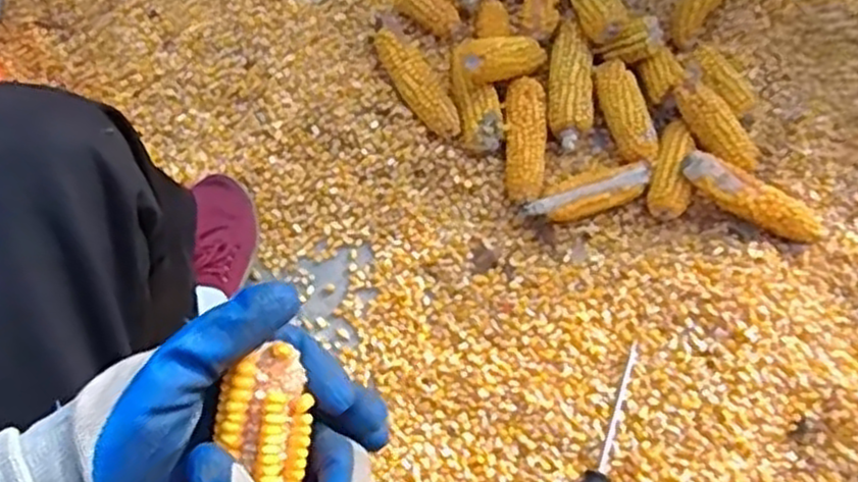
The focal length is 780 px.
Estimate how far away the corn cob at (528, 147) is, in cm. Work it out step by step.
Edge pixels: (525, 76), (527, 201)
Real size ≈ 14.4 cm
Size in pixels = sqrt((527 - 525)^2 + (201 - 76)^2) = 125 px
Distance = focal length * real size / size in pixels = 780 * 14.4 / 125 = 89.9 cm
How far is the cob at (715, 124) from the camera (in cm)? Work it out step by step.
Edge pixels: (687, 79), (751, 171)
Real size ≈ 12.5 cm
Size in pixels = sqrt((751 - 687)^2 + (171 - 79)^2) = 112 px
Distance = focal length * real size / size in pixels = 780 * 12.5 / 112 = 87.1 cm
